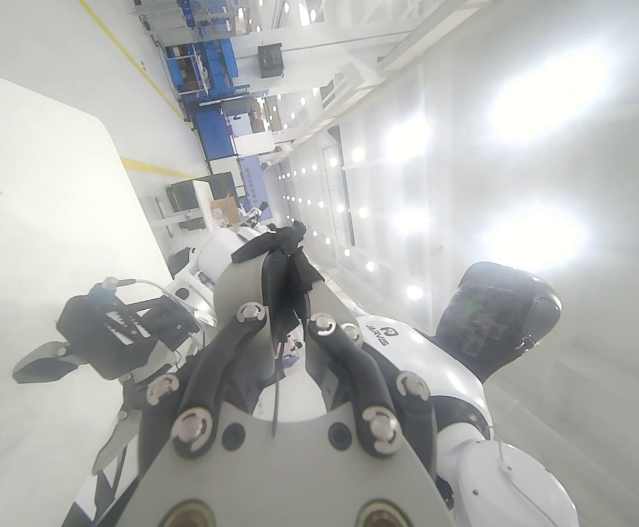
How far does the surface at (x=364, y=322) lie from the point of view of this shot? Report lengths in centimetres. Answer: 57.4 centimetres
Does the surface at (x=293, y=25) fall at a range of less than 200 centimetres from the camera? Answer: no
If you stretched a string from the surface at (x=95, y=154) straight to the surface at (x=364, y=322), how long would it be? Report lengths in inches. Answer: 31.3 inches
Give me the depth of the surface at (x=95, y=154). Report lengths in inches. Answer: 22.6 inches
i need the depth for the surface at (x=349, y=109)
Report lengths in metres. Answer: 6.742 metres
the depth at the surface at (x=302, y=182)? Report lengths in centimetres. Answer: 749.5 centimetres
